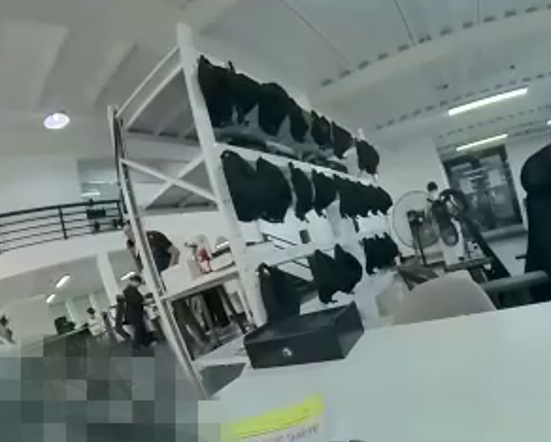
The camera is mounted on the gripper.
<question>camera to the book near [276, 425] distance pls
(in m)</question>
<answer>~0.31 m</answer>
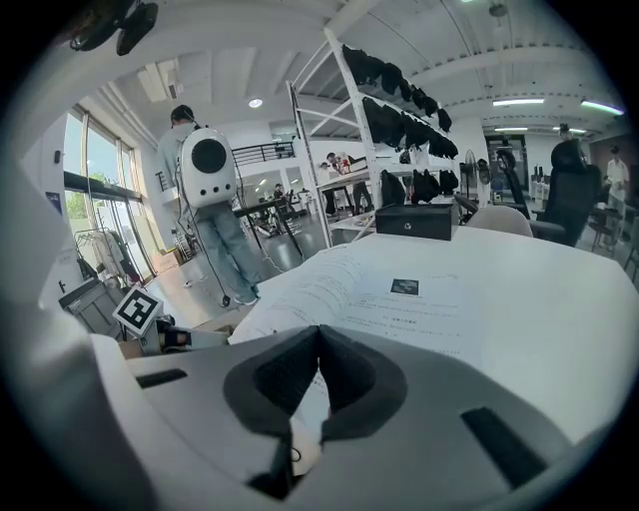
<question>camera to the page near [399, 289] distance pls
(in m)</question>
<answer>~0.22 m</answer>
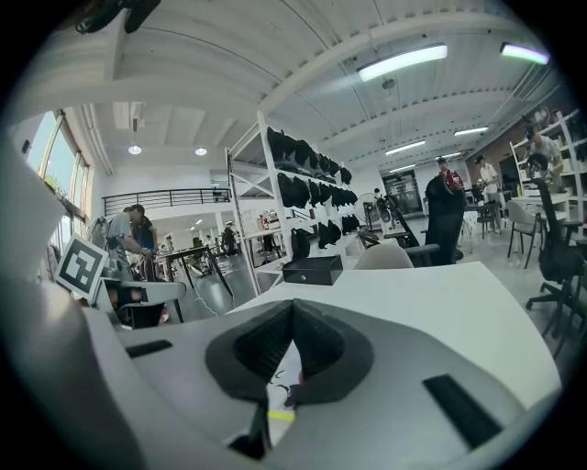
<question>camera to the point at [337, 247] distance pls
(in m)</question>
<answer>~1.45 m</answer>
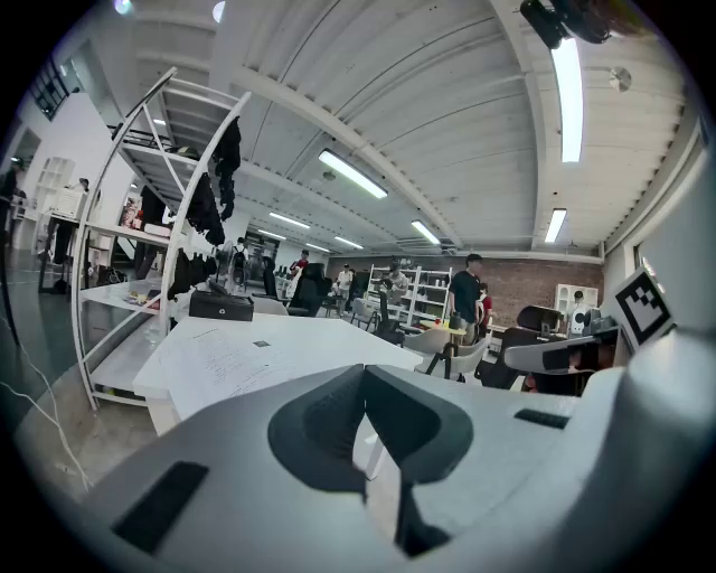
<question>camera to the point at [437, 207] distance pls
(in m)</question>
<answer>~3.04 m</answer>
